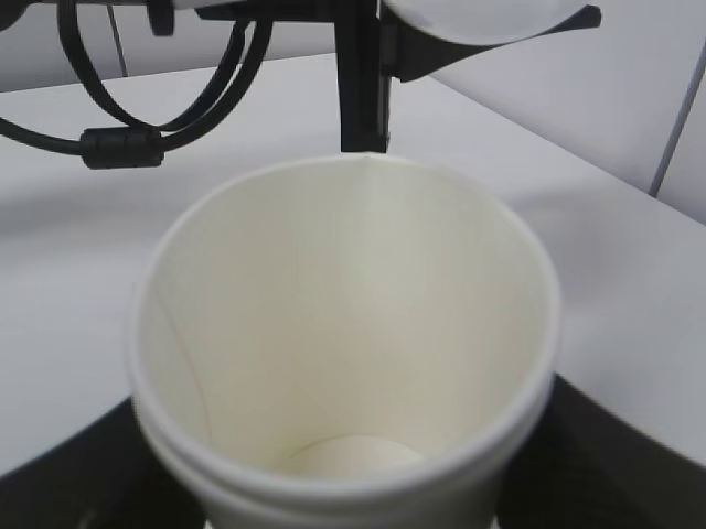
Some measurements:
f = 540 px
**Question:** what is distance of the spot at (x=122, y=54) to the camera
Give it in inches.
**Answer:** Depth: 24.8 in.

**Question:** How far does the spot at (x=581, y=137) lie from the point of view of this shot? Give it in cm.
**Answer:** I'd say 43.2 cm.

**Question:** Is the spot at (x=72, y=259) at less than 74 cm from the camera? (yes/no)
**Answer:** Yes

